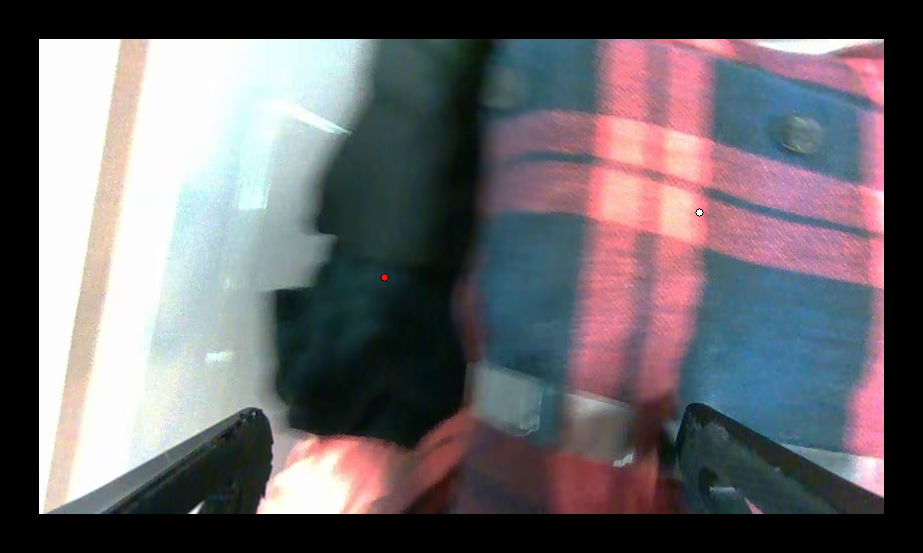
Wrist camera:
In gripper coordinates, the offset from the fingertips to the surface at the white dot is 6 centimetres to the right, 4 centimetres up and 4 centimetres forward.
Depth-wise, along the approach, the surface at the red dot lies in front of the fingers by 11 centimetres.
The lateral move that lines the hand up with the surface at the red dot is 4 centimetres to the left.
